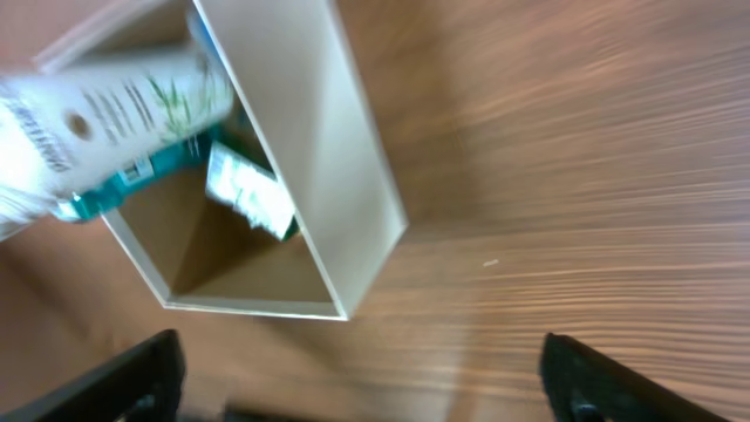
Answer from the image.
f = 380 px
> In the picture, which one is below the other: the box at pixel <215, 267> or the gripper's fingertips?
the gripper's fingertips
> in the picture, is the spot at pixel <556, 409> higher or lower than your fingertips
lower
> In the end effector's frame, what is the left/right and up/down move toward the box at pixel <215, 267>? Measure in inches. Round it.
left: 6 / down: 5
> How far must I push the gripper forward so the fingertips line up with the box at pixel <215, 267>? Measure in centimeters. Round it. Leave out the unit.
23
